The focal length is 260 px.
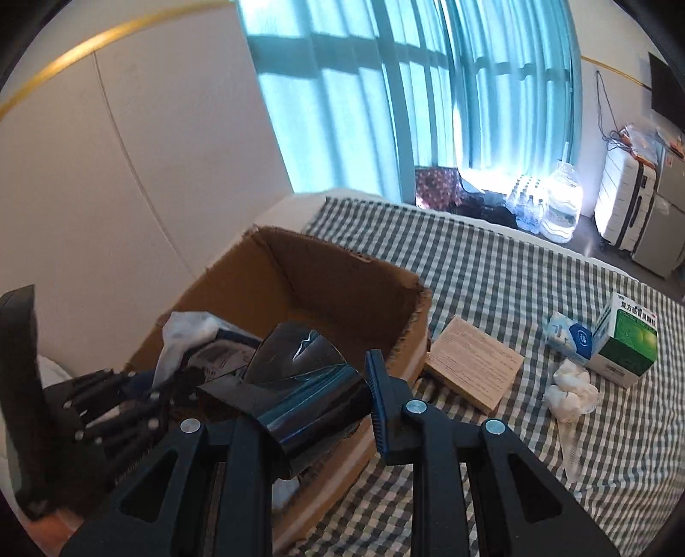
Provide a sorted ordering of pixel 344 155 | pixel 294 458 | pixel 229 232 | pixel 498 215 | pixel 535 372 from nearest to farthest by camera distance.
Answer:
1. pixel 294 458
2. pixel 535 372
3. pixel 229 232
4. pixel 344 155
5. pixel 498 215

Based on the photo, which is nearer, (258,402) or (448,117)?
(258,402)

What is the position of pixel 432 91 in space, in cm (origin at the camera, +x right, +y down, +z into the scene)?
(51.7, -110.4, 111.6)

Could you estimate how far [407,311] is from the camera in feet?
0.723

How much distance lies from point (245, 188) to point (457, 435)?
56.0cm

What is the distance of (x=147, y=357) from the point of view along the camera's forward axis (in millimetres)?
209

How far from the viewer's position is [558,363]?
0.738 ft

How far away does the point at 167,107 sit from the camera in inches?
11.88

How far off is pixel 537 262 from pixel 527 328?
0.123 meters

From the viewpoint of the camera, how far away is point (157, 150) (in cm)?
32.5

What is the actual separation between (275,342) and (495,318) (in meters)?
0.289

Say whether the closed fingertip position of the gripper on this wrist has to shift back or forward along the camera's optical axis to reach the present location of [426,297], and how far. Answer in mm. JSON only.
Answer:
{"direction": "forward", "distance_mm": 51}

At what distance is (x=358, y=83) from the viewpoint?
26.96 inches

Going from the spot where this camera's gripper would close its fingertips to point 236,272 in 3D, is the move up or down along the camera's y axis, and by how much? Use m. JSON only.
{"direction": "up", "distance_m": 0.053}

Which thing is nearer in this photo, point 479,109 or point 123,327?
point 123,327

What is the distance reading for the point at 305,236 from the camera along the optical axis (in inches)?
9.97

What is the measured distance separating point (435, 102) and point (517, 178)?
0.675 m

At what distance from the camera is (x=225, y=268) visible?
0.879 feet

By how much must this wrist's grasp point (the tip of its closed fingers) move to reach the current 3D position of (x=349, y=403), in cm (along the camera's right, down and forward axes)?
(0.2, 0.8, -3.6)

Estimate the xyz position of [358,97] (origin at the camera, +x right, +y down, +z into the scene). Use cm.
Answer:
(5.8, -63.5, 71.5)

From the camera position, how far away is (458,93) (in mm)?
1274

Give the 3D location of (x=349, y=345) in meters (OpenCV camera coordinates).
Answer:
(0.011, 0.071, 0.312)

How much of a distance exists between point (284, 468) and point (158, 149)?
0.488 meters

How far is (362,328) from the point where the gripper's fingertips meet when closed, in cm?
17.6

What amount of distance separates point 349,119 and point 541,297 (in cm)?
76.4

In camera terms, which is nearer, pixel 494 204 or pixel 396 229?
pixel 396 229

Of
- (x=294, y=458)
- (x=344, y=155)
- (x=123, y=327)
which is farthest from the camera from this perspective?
(x=344, y=155)
